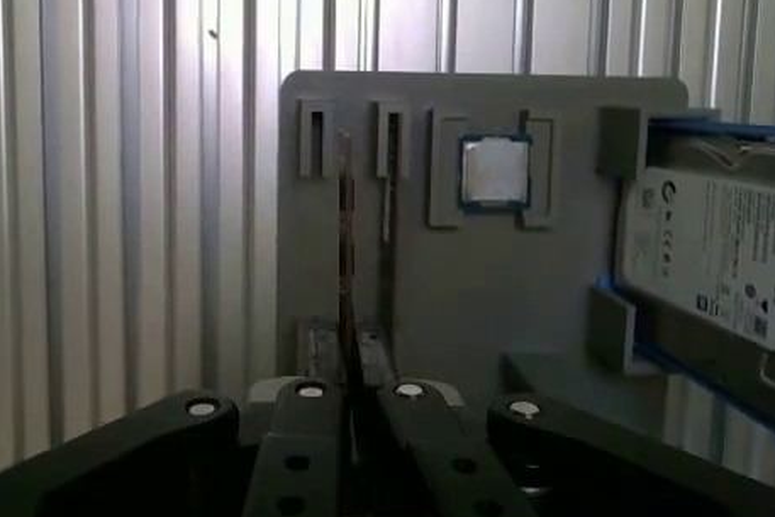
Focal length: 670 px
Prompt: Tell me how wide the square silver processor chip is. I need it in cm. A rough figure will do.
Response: 3

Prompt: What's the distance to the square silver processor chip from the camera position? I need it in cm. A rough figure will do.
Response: 32

